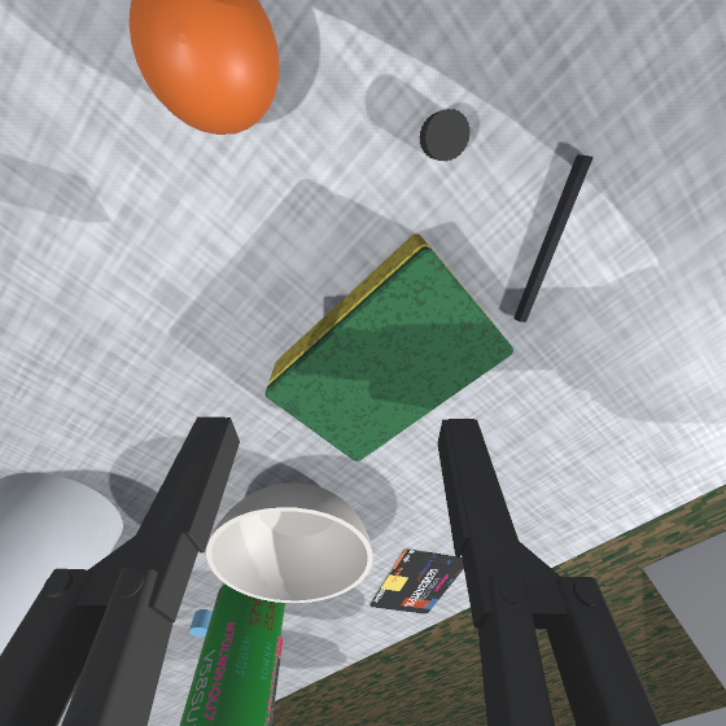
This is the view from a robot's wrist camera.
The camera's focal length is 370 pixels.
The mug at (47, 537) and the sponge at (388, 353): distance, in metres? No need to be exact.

roughly 0.21m

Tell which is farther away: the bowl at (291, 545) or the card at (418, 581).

the card

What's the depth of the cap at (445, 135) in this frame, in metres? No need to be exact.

roughly 0.13m

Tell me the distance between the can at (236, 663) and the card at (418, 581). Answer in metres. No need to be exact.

roughly 0.14m

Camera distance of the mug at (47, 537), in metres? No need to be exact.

roughly 0.20m

